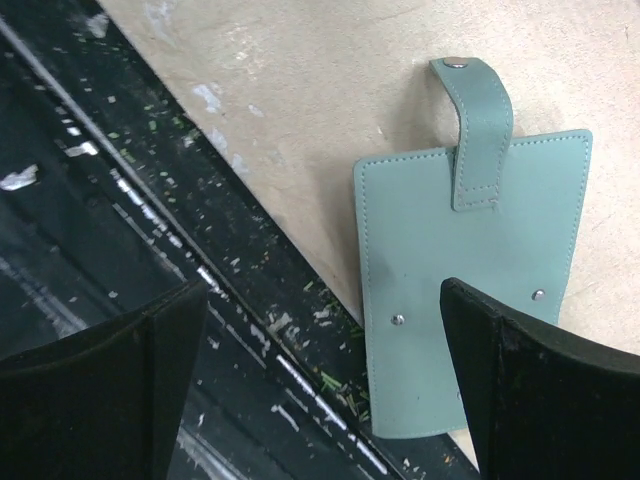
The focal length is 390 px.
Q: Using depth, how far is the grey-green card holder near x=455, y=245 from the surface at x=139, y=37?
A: Around 6.2 in
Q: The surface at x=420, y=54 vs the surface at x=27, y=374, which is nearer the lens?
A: The surface at x=27, y=374
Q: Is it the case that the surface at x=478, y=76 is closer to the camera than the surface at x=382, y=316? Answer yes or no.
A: Yes
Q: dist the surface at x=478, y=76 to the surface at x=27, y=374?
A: Around 6.7 in
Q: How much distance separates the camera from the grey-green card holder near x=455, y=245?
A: Around 6.9 in
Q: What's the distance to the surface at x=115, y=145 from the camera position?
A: Around 6.6 in
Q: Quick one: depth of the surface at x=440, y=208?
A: Around 6.6 in
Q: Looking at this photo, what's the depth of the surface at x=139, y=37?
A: Around 6.2 in
